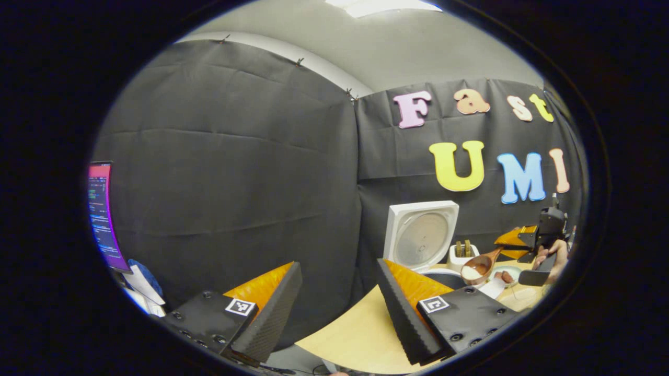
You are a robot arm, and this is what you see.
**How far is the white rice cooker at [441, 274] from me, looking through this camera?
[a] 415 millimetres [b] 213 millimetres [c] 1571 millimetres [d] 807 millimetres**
a

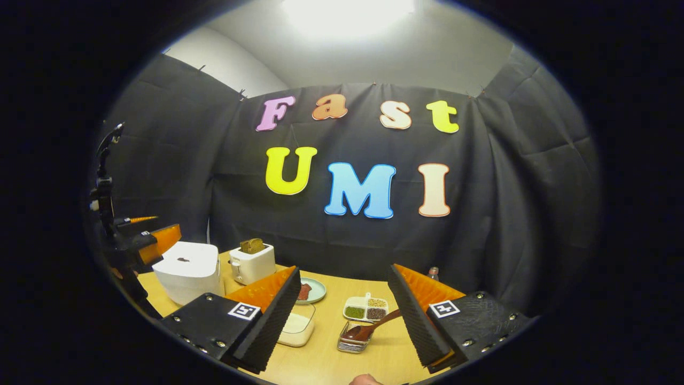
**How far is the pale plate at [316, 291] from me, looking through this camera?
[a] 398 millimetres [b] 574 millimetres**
b

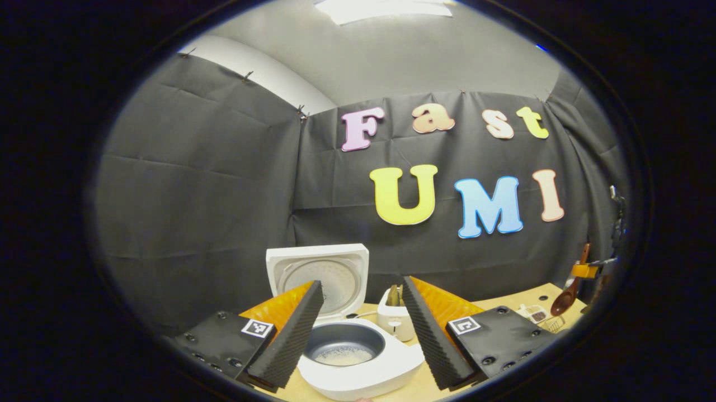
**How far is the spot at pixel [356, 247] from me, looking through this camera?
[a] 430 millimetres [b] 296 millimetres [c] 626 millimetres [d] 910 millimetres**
a

